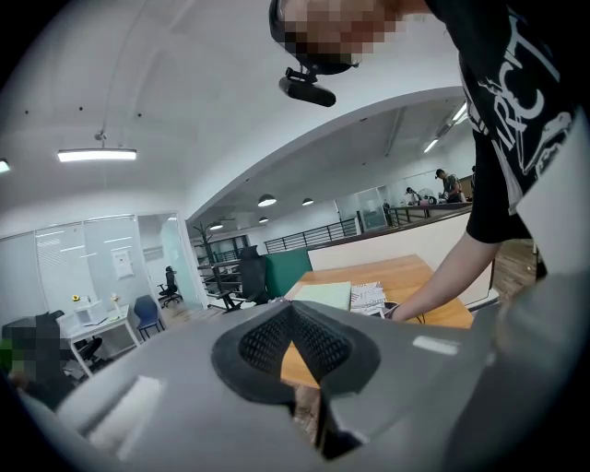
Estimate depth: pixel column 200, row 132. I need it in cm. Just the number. 209.5
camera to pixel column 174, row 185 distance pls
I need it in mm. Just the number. 2511
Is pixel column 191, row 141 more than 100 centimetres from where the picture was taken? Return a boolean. true
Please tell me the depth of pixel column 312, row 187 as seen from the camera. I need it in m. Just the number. 6.546
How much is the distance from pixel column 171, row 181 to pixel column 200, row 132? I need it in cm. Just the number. 129.2
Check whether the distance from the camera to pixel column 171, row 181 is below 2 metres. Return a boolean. false
